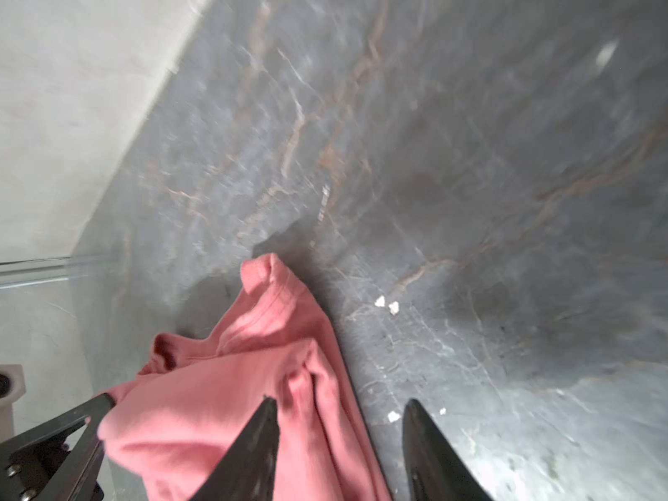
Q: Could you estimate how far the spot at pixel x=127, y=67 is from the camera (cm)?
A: 25.3
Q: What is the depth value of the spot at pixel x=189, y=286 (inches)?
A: 9.8
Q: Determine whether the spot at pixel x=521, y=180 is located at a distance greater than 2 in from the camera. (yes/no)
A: Yes.
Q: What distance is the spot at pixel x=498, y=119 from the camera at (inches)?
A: 3.9
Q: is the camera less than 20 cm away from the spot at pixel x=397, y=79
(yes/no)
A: Yes.
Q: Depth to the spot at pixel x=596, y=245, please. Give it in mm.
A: 86
